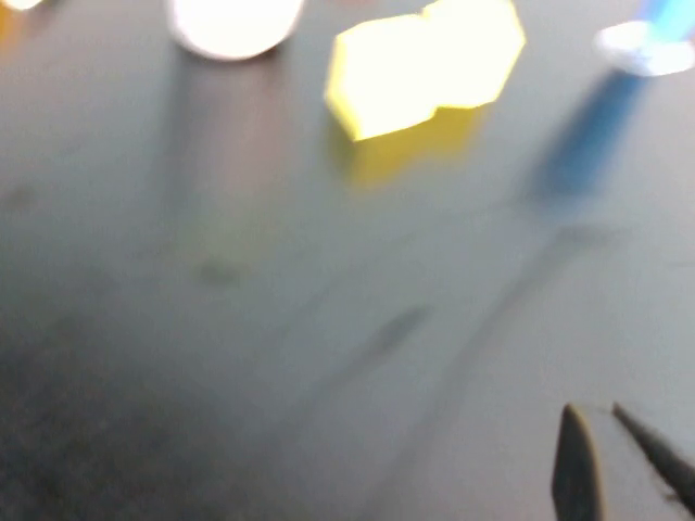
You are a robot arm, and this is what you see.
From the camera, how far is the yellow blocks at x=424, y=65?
I'd estimate 319 millimeters.
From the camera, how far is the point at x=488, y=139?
I'd estimate 326 millimeters.
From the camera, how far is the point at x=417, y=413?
I'd estimate 230 millimeters.
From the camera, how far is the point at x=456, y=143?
I'd estimate 320 millimeters.
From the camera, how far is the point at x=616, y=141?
I'd estimate 345 millimeters.
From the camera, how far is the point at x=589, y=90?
I'd estimate 371 millimeters.
